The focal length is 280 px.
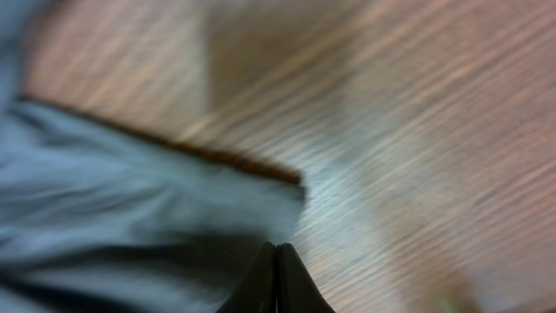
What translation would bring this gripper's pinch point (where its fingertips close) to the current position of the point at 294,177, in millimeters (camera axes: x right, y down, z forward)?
(12, -20, 92)

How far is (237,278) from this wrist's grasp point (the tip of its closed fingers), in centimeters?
14.9

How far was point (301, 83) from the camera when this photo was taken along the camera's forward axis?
0.158 m

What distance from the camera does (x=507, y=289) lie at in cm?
25.3

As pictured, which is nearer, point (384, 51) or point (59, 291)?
point (384, 51)

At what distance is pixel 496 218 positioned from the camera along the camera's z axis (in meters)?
0.212

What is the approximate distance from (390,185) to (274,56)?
11.7 cm

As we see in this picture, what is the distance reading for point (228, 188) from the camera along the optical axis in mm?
189

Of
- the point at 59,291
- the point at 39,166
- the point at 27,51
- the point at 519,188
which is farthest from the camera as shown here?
the point at 59,291

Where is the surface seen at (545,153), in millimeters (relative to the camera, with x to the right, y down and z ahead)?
(179, -1, 186)

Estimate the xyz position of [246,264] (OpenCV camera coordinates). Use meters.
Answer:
(-0.023, 0.086, 0.222)

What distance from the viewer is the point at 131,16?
0.139m

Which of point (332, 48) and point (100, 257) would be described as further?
point (100, 257)

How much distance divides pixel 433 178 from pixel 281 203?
106 mm

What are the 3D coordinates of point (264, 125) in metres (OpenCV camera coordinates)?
(-0.007, -0.018, 0.169)

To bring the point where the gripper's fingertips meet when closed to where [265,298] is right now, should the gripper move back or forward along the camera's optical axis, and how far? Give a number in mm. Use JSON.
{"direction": "back", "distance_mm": 36}

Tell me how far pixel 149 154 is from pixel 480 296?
1.009 feet

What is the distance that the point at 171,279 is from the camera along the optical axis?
0.223 metres

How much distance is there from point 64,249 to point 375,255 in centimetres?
23.8

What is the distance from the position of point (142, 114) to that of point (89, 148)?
0.138 feet

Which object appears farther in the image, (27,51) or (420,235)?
(420,235)

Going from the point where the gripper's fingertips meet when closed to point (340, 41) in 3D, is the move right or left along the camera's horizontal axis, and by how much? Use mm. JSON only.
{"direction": "right", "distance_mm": 34}

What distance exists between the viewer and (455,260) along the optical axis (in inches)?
9.15

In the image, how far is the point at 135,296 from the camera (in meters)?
0.228

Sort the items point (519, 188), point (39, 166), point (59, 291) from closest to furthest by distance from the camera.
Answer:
point (39, 166), point (519, 188), point (59, 291)

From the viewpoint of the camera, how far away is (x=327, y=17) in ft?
0.468

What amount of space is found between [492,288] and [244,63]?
0.290 metres
